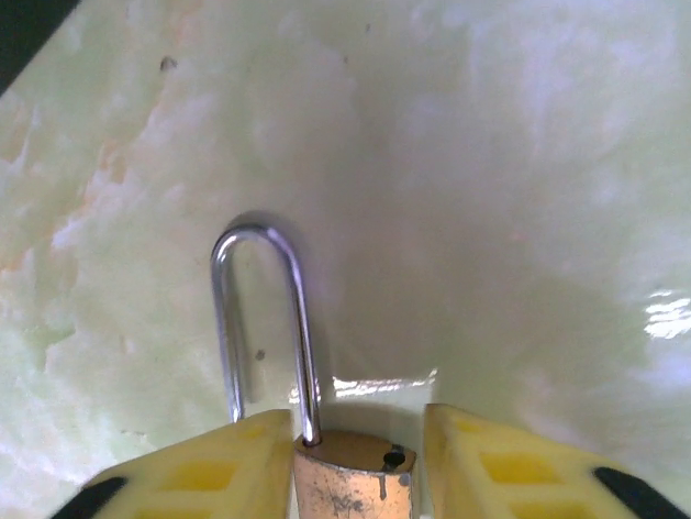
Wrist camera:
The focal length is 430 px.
Q1. Give me the range from the camera to the table at 523,161. [centimeters]
A1. 7.6 cm

Q2. How far back from the lens is the padlock at 348,484 (centimeters)?
A2. 9.3 cm

Q3. what is distance of the spot at pixel 444,309 to the camera
[centimeters]
A3. 8.9 cm

Q4. How far is the spot at pixel 404,450 from me, looking through this camera (centimeters)?
A4. 10.1 cm

Q5. How far is the spot at pixel 43,302 from me, looking through this camera (centimeters)?
A5. 13.5 cm

Q6. I want to know how far the table at 523,161 is from the spot at pixel 218,437. [centimeters]
A6. 7.4 cm

Q7. Give the depth of the spot at pixel 276,459 relative to the camera. [centimeters]
A7. 7.0 cm

